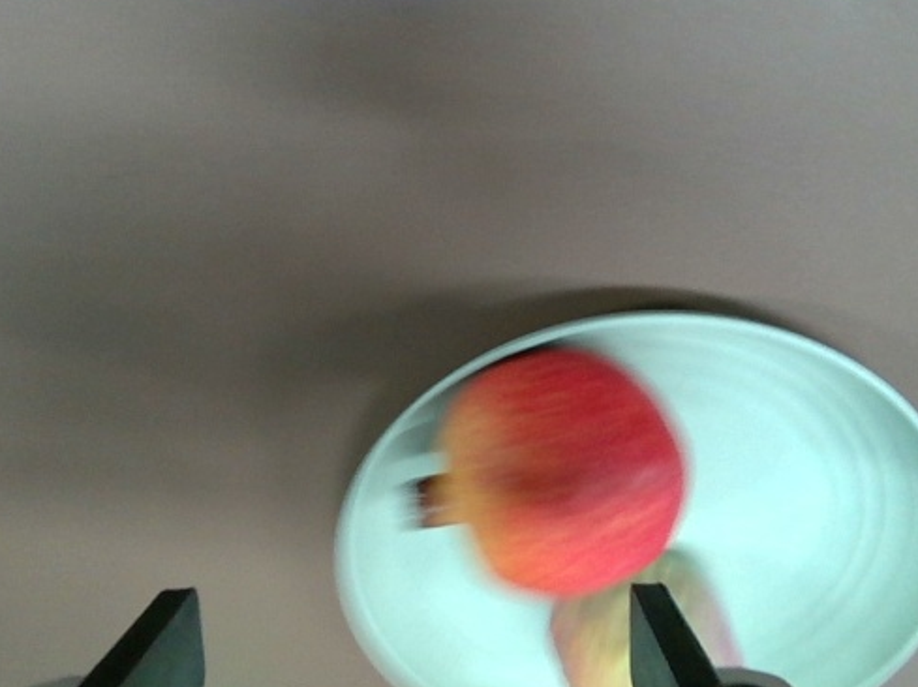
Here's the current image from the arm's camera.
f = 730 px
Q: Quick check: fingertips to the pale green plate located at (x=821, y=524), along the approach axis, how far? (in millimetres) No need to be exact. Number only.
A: 112
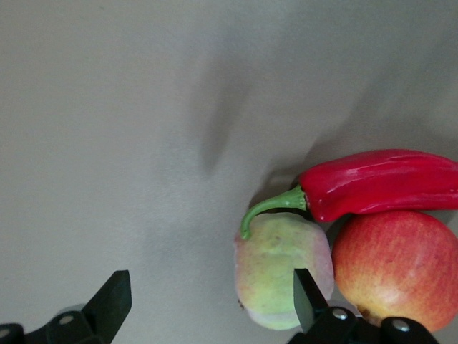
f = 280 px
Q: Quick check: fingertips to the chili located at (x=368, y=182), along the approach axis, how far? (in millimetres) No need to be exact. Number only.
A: 10
